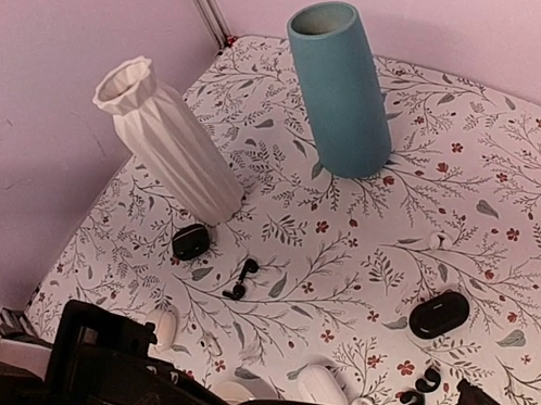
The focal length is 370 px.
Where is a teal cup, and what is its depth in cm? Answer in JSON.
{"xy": [334, 64], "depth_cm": 32.7}
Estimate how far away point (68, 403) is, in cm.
11.1
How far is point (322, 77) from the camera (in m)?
0.343
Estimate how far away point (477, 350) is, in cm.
34.8
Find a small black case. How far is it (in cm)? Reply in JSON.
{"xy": [445, 313], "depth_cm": 35.5}
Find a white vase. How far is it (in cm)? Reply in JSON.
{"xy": [155, 123], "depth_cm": 33.3}
